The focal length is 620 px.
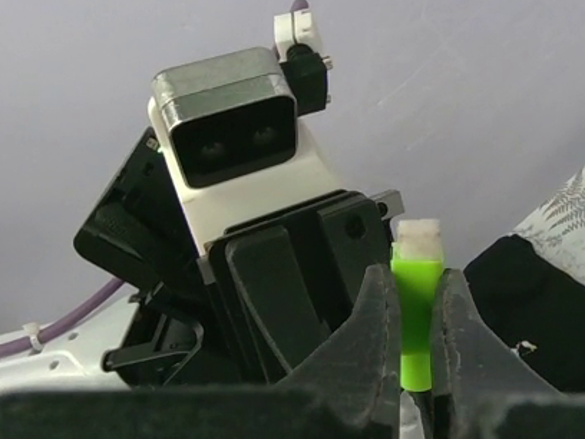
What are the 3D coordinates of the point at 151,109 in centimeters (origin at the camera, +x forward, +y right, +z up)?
(22.9, -4.7, 3.8)

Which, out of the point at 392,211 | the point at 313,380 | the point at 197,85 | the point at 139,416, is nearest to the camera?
the point at 139,416

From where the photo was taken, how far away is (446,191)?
29.26 inches

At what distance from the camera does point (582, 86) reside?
702 mm

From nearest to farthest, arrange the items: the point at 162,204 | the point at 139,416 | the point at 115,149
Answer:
the point at 139,416 < the point at 162,204 < the point at 115,149

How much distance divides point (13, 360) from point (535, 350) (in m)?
0.40

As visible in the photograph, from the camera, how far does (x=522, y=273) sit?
602 millimetres

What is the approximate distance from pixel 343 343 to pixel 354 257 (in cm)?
12.3

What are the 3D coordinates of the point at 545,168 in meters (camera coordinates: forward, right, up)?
(0.742, 0.319, 0.064)

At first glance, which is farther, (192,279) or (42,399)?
(192,279)

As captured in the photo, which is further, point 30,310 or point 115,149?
point 30,310

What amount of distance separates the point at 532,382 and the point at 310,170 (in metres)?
0.17

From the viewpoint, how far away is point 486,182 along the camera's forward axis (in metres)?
0.74

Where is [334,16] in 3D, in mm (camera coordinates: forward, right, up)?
(649, 45, 212)

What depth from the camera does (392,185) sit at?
2.405 feet

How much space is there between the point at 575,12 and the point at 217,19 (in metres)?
0.40

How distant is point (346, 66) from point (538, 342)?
13.74 inches

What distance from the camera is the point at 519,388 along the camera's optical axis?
75 mm

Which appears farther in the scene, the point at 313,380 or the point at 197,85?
the point at 197,85

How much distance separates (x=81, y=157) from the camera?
0.69 metres

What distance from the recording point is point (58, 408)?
38 mm

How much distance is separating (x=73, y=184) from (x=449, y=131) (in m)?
0.41

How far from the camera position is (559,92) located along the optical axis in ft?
2.31
